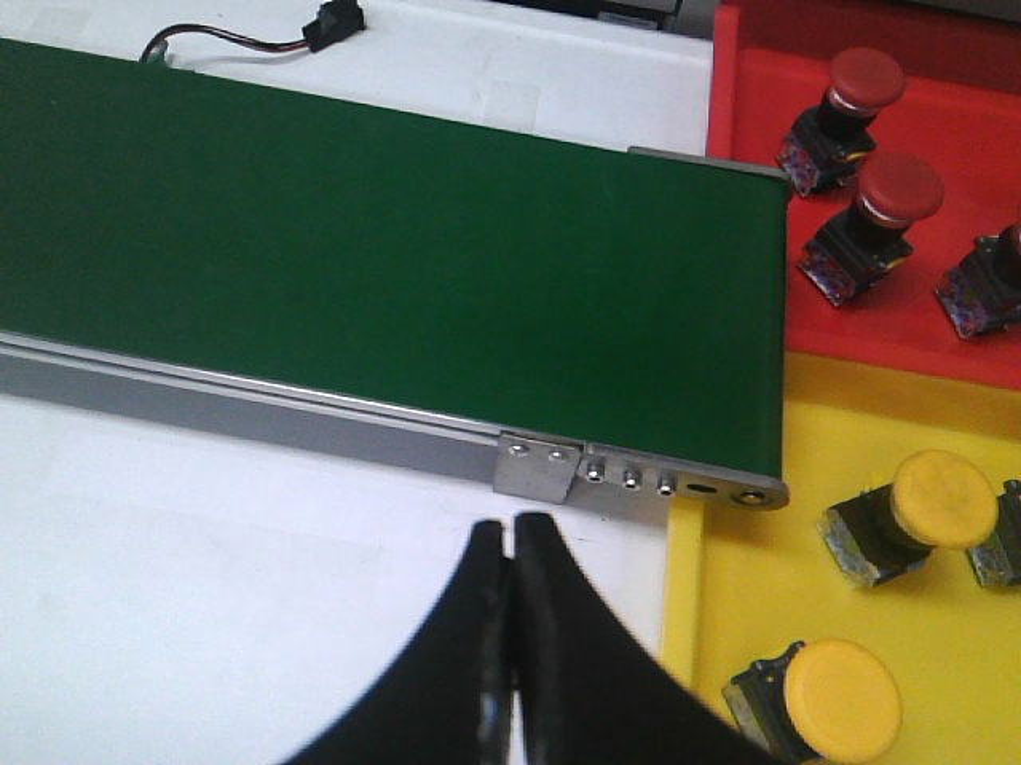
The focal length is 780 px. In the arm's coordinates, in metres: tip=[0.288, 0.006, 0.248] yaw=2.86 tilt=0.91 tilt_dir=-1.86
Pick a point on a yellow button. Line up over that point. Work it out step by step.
Yellow button: at (945, 501)
Spot straight below the gripper: (523, 746)
Gap right in the picture ~ 0.158 m
Gap up in the picture ~ 0.070 m
Picture right, in the arm's axes = (cos(yaw), sin(yaw)) = (cos(2.86), sin(2.86)) = (-0.961, 0.278)
Picture up, in the arm's axes = (-sin(yaw), cos(yaw)) = (-0.278, -0.961)
Move = gap right * picture right + gap up * picture up = 0.158 * (-0.961, 0.278) + 0.070 * (-0.278, -0.961) = (-0.171, -0.023) m
New position = tip + move = (0.288, 0.006) + (-0.171, -0.023) = (0.117, -0.017) m
Distance to move = sqrt((-0.171)**2 + (-0.023)**2) = 0.173 m
Lined up already (within 0.02 m)? 0.173 >= 0.02, so no
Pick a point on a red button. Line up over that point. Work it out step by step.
Red button: at (867, 78)
Spot straight below the gripper: (523, 746)
Gap right in the picture ~ 0.180 m
Gap up in the picture ~ 0.284 m
Picture right, in the arm's axes = (cos(yaw), sin(yaw)) = (cos(2.86), sin(2.86)) = (-0.961, 0.278)
Picture up, in the arm's axes = (-sin(yaw), cos(yaw)) = (-0.278, -0.961)
Move = gap right * picture right + gap up * picture up = 0.180 * (-0.961, 0.278) + 0.284 * (-0.278, -0.961) = (-0.252, -0.223) m
New position = tip + move = (0.288, 0.006) + (-0.252, -0.223) = (0.036, -0.217) m
Distance to move = sqrt((-0.252)**2 + (-0.223)**2) = 0.337 m
Lined up already (within 0.02 m)? 0.337 >= 0.02, so no
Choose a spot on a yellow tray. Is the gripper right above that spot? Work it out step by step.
Yellow tray: at (756, 582)
Spot straight below the gripper: (523, 746)
Gap right in the picture ~ 0.105 m
Gap up in the picture ~ 0.062 m
Picture right, in the arm's axes = (cos(yaw), sin(yaw)) = (cos(2.86), sin(2.86)) = (-0.961, 0.278)
Picture up, in the arm's axes = (-sin(yaw), cos(yaw)) = (-0.278, -0.961)
Move = gap right * picture right + gap up * picture up = 0.105 * (-0.961, 0.278) + 0.062 * (-0.278, -0.961) = (-0.118, -0.030) m
New position = tip + move = (0.288, 0.006) + (-0.118, -0.030) = (0.170, -0.024) m
Distance to move = sqrt((-0.118)**2 + (-0.030)**2) = 0.122 m
Lined up (within 0.02 m)? 0.122 >= 0.02, so no
